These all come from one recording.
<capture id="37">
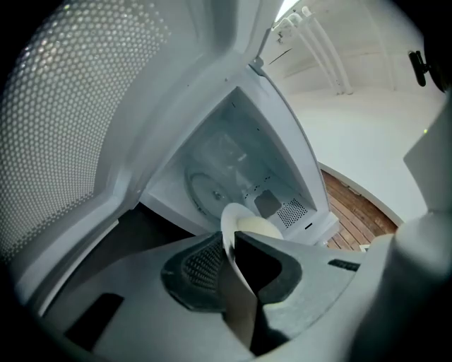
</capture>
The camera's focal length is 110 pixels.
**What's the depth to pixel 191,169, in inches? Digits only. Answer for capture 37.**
11

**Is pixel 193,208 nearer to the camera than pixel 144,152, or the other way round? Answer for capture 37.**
pixel 144,152

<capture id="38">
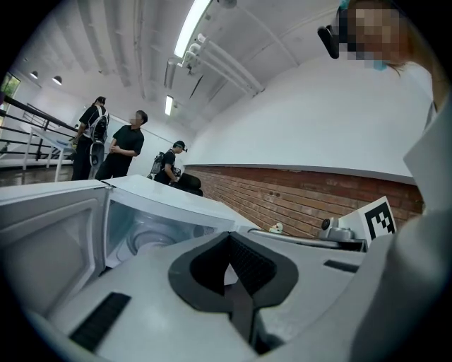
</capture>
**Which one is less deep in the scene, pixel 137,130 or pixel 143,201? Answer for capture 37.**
pixel 137,130

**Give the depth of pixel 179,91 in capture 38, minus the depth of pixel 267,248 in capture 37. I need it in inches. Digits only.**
79

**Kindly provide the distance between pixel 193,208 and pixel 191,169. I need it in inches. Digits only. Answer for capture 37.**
5

